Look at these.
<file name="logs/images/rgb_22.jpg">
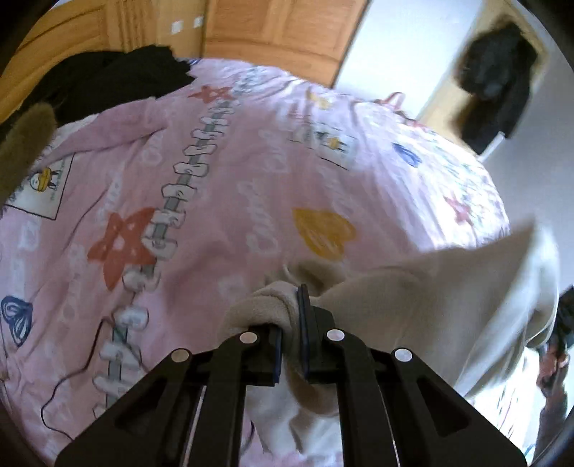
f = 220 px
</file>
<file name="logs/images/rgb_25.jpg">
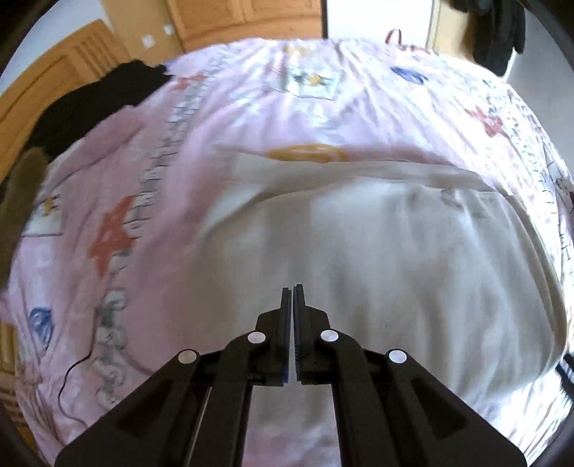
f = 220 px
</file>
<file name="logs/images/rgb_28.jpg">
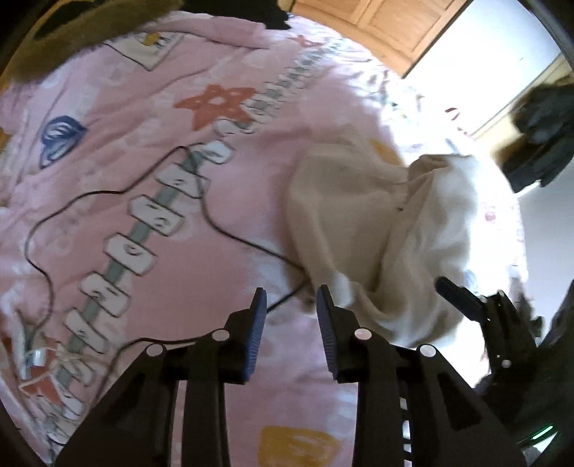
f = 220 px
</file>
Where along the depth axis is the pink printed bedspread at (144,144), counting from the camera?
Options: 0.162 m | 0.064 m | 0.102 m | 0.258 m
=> 0.258 m
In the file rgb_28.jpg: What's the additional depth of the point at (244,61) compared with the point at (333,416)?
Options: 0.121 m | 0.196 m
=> 0.196 m
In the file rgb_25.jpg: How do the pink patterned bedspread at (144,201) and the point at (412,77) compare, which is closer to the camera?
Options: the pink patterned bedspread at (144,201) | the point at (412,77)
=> the pink patterned bedspread at (144,201)
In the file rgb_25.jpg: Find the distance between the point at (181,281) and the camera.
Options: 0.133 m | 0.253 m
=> 0.253 m
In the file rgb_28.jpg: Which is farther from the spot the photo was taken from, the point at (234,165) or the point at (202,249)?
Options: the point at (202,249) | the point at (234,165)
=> the point at (234,165)
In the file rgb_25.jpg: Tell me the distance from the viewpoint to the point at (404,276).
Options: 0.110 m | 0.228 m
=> 0.228 m
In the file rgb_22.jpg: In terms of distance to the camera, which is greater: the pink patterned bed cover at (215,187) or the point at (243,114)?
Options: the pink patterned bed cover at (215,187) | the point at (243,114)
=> the point at (243,114)
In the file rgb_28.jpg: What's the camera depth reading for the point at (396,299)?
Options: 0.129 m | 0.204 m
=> 0.204 m
